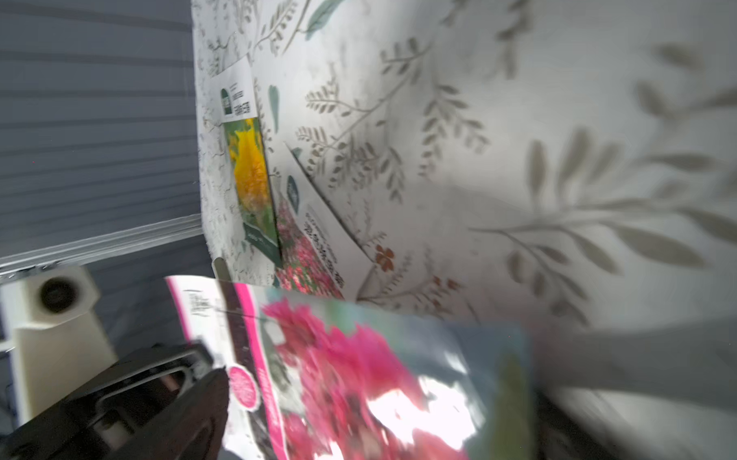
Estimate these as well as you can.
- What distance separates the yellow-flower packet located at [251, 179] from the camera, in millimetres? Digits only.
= 280
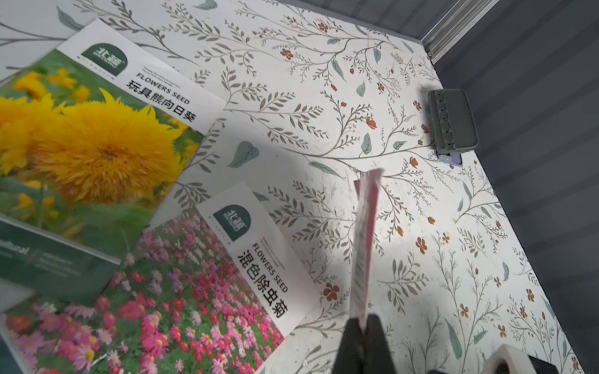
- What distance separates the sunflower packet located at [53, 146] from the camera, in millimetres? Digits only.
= 231
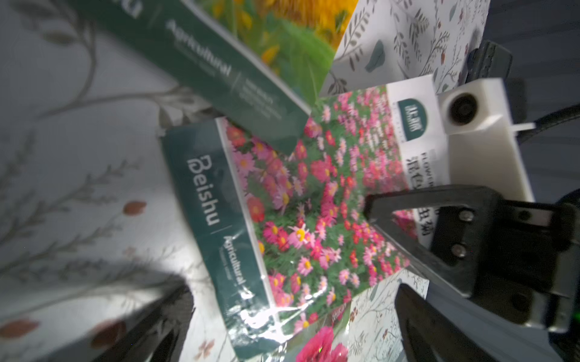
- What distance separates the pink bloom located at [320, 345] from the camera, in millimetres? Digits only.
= 187
